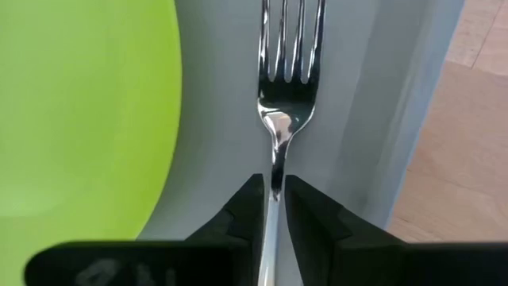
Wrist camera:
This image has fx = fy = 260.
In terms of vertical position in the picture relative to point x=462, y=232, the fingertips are further up.
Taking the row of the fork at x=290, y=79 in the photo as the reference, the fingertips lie below it.
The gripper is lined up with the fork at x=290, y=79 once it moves 0cm to the right and 4cm up.
